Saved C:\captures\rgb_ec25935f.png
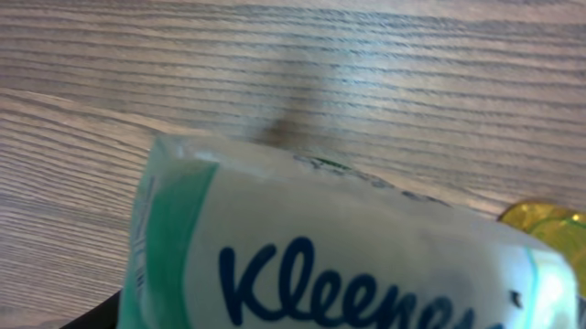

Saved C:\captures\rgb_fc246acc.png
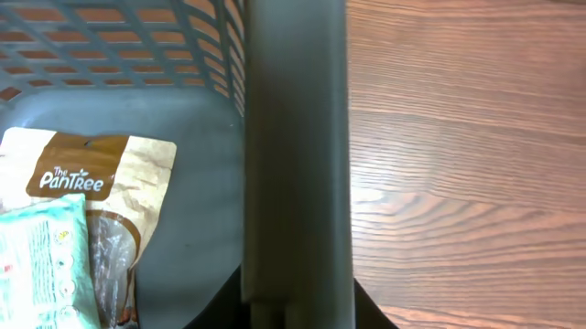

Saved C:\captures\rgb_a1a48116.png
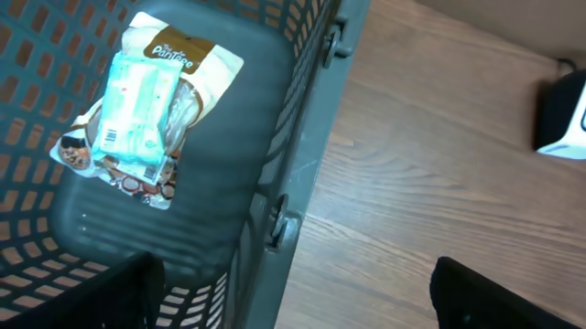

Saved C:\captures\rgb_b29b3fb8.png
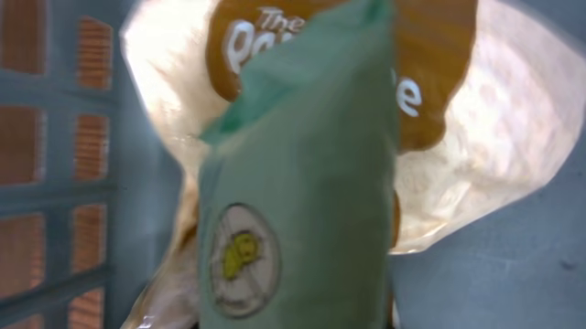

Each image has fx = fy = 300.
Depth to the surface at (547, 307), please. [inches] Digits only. 3.9
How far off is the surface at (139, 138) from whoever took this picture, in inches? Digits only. 5.0
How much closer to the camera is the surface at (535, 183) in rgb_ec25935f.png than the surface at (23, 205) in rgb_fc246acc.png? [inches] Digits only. 2.0
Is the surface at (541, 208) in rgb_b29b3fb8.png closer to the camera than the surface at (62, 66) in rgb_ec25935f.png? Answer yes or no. yes
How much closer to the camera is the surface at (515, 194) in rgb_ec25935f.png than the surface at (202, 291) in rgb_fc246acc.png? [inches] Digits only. 3.4
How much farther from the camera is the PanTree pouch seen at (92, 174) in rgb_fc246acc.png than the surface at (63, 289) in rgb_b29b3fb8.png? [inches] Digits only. 5.9
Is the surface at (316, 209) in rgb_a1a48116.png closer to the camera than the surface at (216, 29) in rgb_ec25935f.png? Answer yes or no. no
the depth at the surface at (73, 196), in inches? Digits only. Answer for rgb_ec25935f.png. 8.0
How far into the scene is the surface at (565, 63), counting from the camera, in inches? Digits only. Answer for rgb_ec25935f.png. 7.0
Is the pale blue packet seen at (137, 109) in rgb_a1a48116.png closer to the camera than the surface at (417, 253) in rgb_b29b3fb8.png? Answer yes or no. no
